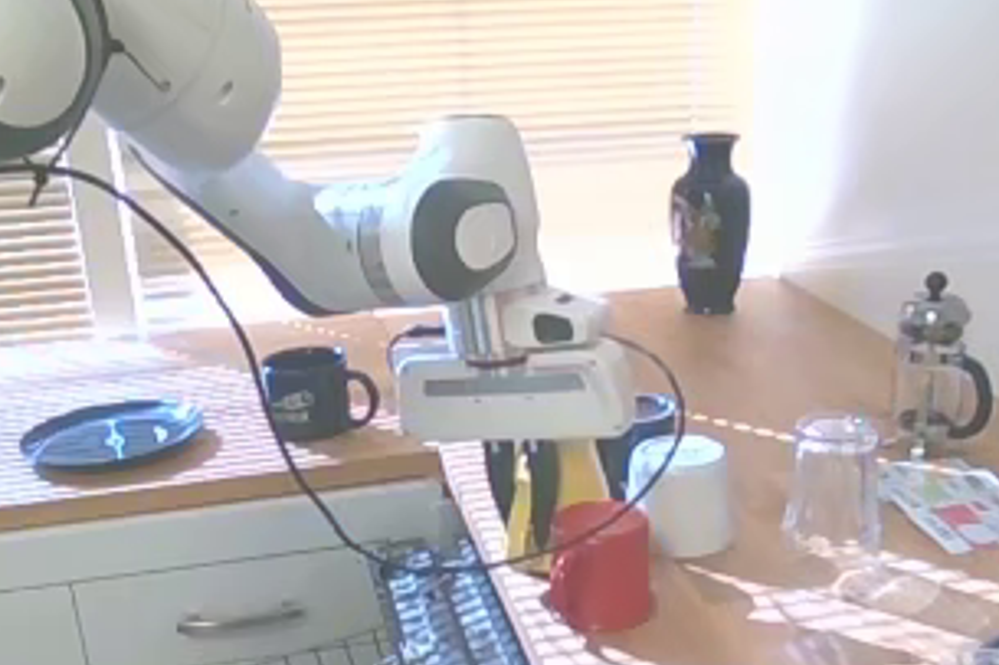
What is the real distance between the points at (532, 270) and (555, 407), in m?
0.11
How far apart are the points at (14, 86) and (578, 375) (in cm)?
52.7
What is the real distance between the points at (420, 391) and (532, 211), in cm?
17.7
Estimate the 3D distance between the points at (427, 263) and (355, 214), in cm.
6.8
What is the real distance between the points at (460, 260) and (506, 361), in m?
0.13
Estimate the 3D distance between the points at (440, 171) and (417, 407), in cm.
22.5
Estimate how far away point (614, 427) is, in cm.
99.0
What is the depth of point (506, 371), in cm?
101.4
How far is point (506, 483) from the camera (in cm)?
105.8
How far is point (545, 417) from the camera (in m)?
1.01
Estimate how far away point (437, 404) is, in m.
1.05
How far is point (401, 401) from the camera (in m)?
1.06
